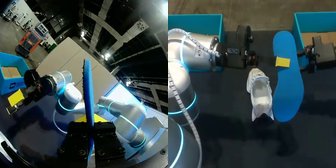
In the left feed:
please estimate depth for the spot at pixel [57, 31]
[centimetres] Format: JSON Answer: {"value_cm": 647.5}
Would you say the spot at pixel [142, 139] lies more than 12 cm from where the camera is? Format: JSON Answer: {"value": true}
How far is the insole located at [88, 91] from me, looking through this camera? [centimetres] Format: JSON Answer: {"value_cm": 6.8}
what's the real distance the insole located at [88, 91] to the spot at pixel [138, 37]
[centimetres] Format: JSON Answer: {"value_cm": 595.4}
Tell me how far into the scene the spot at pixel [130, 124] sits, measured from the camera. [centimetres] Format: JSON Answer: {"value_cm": 22.3}
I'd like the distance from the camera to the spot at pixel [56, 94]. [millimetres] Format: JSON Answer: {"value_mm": 360}
